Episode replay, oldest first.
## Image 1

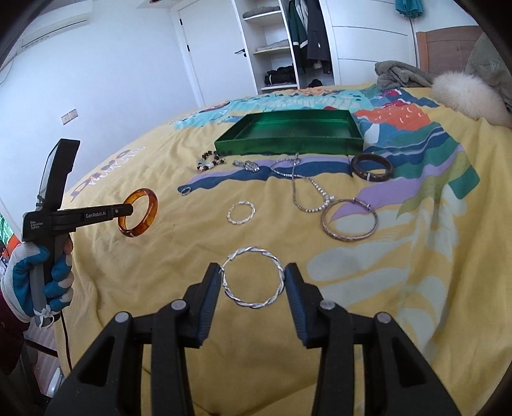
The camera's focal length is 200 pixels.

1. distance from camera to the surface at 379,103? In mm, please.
519
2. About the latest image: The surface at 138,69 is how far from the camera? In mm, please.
1439
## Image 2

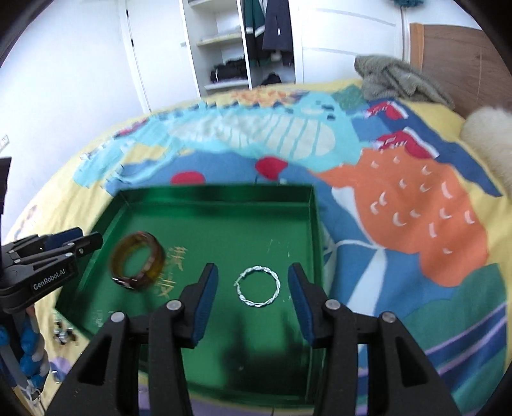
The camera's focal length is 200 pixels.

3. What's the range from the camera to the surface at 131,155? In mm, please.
430
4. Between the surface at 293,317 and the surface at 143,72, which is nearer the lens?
surface at 293,317
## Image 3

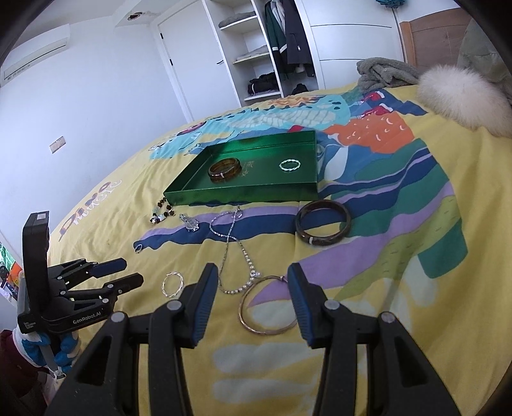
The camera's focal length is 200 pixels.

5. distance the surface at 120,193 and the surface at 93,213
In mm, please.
134
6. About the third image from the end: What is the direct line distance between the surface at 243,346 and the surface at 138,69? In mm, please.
2508
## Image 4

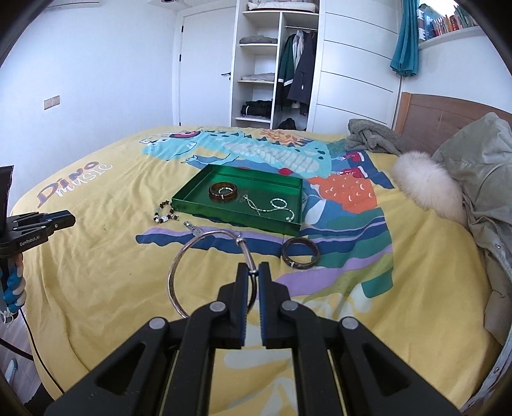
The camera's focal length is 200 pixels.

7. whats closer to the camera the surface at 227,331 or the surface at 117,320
surface at 227,331
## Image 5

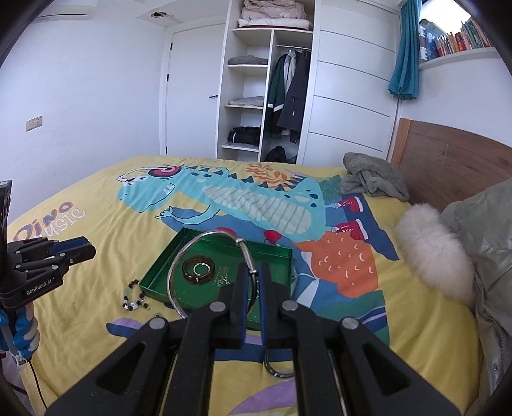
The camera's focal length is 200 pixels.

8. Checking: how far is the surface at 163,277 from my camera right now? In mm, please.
398
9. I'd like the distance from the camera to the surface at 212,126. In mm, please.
2107
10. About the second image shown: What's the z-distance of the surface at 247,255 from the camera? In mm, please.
201
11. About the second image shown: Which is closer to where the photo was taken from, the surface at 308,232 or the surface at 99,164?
surface at 308,232
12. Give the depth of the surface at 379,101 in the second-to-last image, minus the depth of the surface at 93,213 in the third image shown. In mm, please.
606
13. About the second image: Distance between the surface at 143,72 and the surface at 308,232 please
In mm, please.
2527
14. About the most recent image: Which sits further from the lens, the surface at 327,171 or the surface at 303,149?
surface at 303,149
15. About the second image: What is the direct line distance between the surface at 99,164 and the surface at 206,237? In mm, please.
505
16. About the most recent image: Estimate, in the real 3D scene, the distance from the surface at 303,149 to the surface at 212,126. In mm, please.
1209
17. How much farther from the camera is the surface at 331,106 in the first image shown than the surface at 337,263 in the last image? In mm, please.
109
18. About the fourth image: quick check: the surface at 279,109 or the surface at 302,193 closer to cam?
surface at 302,193
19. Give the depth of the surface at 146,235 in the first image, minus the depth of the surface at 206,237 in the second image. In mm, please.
56
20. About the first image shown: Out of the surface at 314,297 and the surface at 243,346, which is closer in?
surface at 314,297
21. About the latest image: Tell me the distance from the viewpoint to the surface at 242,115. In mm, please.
1899
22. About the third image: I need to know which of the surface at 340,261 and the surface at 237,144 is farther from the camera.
surface at 237,144
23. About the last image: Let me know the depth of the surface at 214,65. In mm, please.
1725
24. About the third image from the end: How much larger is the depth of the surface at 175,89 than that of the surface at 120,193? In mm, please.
1550
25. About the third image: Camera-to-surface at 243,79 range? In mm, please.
1525
